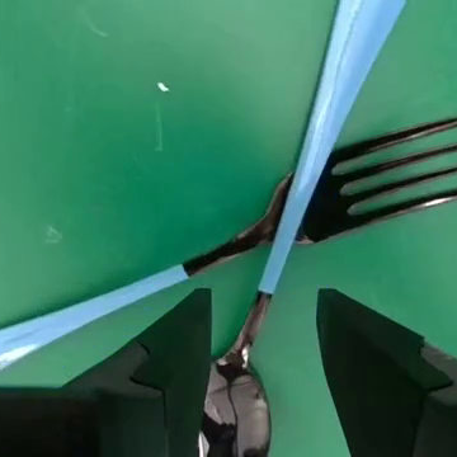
Relative to the blue-handled spoon at pixel [328, 127], is steering to the right a move toward or away from it? Answer: Toward
Should the camera pan right to bring the blue-handled fork at pixel [329, 211] to the centre of the shot? Answer: Yes
As a diptych made by cutting this image in two, which panel shows the blue-handled fork at pixel [329, 211], left or right? Answer: Right
